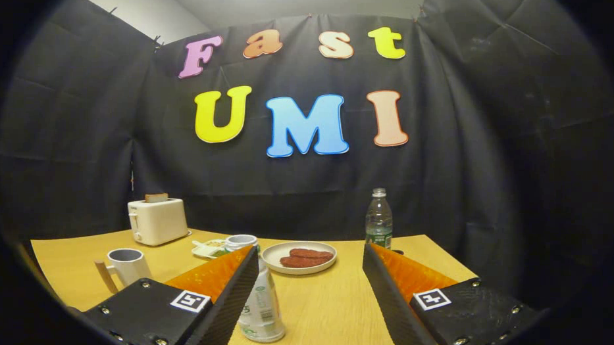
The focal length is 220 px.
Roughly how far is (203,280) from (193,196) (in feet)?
3.575

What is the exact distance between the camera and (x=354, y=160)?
35.87 inches

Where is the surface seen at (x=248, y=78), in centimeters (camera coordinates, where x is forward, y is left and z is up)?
(101.7, 31.7, 56.9)

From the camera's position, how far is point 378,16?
0.926 metres

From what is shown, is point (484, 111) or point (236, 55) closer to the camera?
point (484, 111)

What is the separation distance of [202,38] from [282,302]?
171.7 centimetres

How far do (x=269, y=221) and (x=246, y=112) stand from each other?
24.35 inches

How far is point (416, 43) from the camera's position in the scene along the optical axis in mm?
871

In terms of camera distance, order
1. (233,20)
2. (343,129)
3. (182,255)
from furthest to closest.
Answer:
(233,20) > (343,129) > (182,255)

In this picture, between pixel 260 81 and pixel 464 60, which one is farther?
pixel 260 81

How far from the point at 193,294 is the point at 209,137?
1.101 metres

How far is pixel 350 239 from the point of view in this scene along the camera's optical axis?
903 millimetres

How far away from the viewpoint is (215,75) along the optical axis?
1063 mm

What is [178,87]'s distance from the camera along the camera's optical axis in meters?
1.106

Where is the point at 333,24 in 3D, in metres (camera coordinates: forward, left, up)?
(0.960, -0.144, 0.981)

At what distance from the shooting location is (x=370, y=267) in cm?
12.8

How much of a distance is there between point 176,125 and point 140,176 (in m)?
0.459

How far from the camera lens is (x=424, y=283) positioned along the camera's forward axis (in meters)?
0.084

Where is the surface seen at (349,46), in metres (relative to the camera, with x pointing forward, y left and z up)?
(0.937, -0.217, 0.755)

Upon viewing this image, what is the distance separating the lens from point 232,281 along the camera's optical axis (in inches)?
3.74

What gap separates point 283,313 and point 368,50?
1.244 metres

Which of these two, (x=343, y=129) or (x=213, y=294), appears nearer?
(x=213, y=294)

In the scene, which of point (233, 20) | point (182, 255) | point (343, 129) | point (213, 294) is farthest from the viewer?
point (233, 20)
